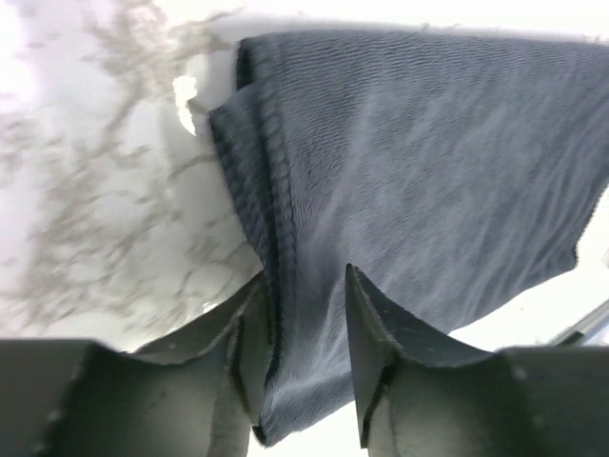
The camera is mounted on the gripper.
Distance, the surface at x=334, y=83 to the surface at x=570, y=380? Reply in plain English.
The estimated distance from the surface at x=570, y=380 to the surface at x=334, y=83 is 4.1 inches.
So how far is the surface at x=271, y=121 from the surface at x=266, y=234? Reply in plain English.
distance from the surface at x=271, y=121 to the surface at x=266, y=234 is roughly 1.5 inches
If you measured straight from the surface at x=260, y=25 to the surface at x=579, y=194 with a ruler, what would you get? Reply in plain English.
Measured in 3D, the distance from the surface at x=260, y=25 to the surface at x=579, y=194 is 10.2 inches.
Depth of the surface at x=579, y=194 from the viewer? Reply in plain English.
The surface at x=579, y=194 sits 10.3 inches from the camera.
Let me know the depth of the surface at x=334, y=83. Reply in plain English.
From the viewpoint of this photo, the surface at x=334, y=83 is 4.6 inches away.
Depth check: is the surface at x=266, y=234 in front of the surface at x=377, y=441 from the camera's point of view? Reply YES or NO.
NO.
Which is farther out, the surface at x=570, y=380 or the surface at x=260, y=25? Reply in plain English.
From the camera's viewpoint, the farther of the surface at x=570, y=380 and the surface at x=260, y=25 is the surface at x=260, y=25.
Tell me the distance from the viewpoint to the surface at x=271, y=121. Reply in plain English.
In camera coordinates, the surface at x=271, y=121 has a depth of 4.3 inches.
